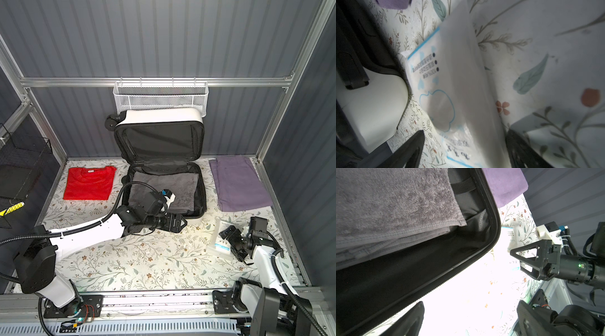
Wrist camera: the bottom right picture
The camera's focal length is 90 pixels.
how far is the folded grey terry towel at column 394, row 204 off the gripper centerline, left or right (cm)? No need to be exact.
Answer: 11 cm left
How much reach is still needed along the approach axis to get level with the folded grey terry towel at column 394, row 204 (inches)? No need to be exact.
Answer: 4 in
